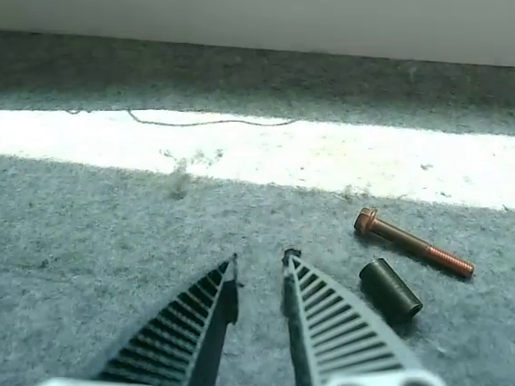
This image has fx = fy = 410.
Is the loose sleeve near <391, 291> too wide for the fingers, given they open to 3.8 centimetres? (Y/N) N
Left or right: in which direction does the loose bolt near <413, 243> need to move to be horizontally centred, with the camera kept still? left
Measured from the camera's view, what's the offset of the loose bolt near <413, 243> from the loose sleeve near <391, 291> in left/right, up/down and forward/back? right 2 centimetres, up 2 centimetres and forward 3 centimetres
